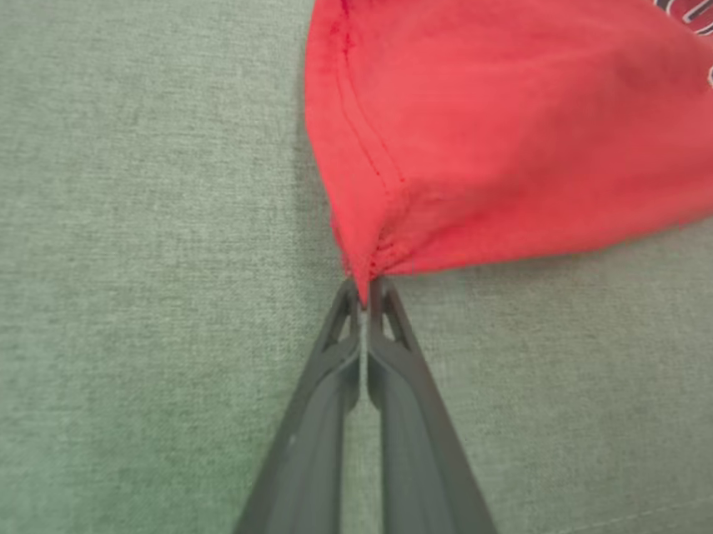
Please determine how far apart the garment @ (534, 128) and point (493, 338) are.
approximately 7.3 centimeters
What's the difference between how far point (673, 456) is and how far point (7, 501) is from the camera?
approximately 4.2 centimeters
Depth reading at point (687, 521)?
approximately 12.3 centimeters
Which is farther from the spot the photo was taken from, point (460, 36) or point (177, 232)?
point (460, 36)
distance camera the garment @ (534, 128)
approximately 13.8 centimeters
